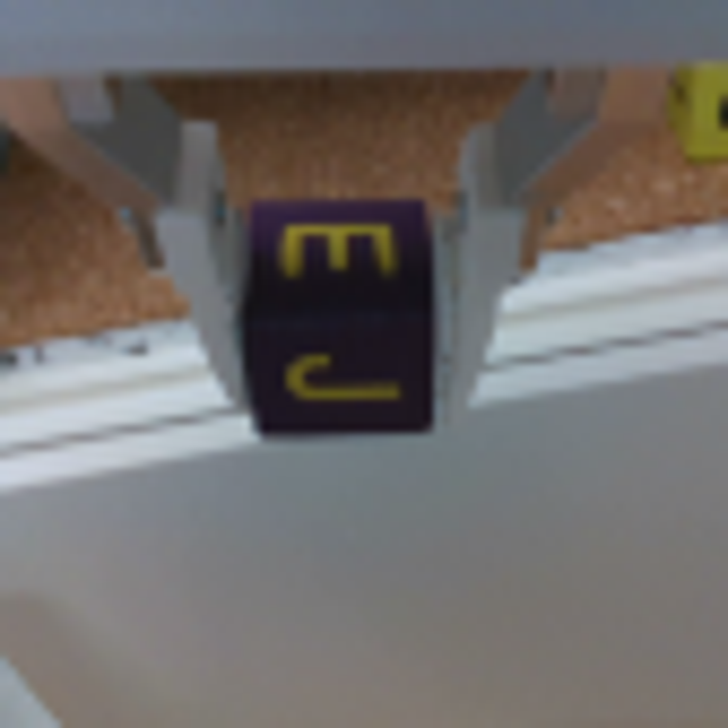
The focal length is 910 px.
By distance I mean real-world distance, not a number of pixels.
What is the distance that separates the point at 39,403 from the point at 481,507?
0.435ft

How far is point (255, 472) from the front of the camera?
254 millimetres

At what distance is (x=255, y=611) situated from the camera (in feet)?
0.951

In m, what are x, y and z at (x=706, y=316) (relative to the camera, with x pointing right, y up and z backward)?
(0.091, 0.013, -0.250)

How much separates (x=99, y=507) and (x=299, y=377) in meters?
0.101

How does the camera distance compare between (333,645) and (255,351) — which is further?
(333,645)

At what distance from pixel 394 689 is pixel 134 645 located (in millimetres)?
94

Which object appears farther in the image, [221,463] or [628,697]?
[628,697]

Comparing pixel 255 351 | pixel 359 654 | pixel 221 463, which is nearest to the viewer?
pixel 255 351

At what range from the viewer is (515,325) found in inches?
10.38

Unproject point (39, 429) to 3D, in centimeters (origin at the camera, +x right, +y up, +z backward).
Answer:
(-9.4, -1.8, -25.9)

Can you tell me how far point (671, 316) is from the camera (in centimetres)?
25.4

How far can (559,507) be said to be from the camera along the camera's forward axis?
274 mm

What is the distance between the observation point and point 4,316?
0.277m

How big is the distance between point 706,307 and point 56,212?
0.694 feet

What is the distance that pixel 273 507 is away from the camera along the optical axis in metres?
0.261

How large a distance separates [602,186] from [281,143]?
0.115 m

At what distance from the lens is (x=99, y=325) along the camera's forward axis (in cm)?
26.9

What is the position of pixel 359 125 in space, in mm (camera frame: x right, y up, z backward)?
(-5, 86, -327)

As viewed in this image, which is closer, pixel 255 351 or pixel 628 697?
pixel 255 351

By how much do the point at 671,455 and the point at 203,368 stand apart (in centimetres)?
13.7

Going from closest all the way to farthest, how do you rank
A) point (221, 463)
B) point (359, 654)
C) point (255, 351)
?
point (255, 351), point (221, 463), point (359, 654)

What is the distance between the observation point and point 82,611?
0.922 feet
